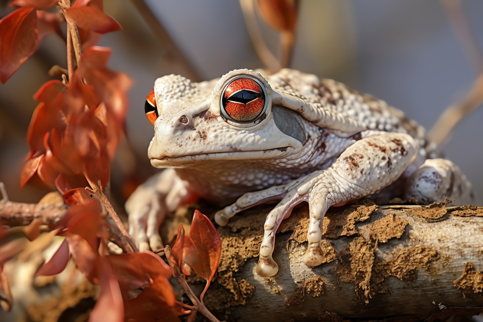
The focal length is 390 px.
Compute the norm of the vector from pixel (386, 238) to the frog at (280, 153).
2.3 centimetres

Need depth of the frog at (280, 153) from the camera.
7.0 centimetres

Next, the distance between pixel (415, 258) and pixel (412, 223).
0.6 centimetres

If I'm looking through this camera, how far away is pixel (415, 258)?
5.8 centimetres

